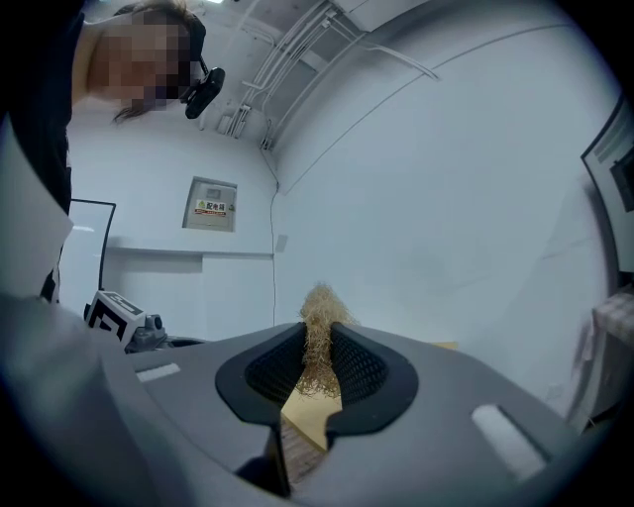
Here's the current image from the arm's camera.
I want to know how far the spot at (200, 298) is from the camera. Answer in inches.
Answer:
41.5 inches or so.
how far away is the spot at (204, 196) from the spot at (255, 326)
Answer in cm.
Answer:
Estimated: 135.9 centimetres.
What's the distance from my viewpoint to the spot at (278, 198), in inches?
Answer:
The camera is 65.6 inches from the spot at (278, 198).
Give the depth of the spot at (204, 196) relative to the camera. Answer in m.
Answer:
Close to 1.236 metres.
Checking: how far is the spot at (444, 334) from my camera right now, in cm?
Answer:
I'd estimate 48.6 centimetres.
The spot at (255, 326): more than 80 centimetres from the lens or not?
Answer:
yes
